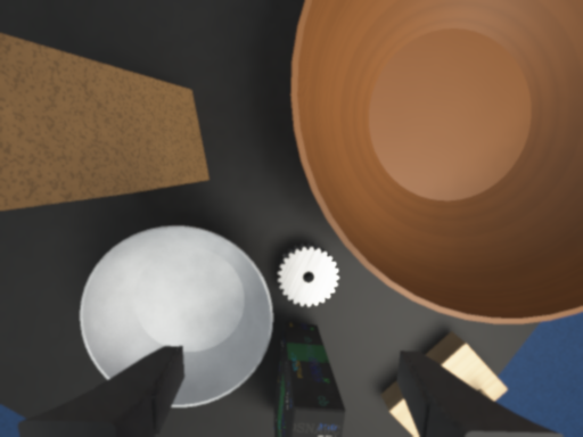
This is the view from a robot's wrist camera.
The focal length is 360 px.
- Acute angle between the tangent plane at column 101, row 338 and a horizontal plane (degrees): 70
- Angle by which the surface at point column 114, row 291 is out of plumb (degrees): 36
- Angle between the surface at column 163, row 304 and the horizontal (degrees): 0
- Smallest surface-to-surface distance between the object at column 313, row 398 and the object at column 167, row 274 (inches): 0.5
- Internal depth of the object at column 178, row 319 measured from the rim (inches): 1.2
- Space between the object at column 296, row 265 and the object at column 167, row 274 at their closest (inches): 0.5
